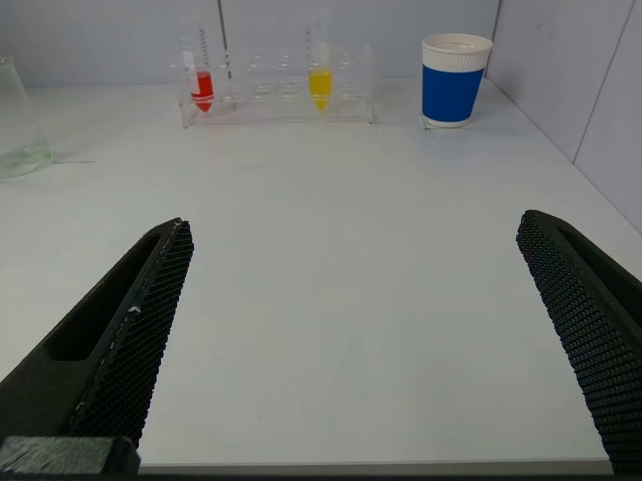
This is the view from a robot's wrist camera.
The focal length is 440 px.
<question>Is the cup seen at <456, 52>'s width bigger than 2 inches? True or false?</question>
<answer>True.</answer>
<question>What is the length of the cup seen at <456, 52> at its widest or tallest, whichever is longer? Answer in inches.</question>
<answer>4.3 inches.</answer>
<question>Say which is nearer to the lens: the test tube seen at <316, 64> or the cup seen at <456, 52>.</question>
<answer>The cup.</answer>
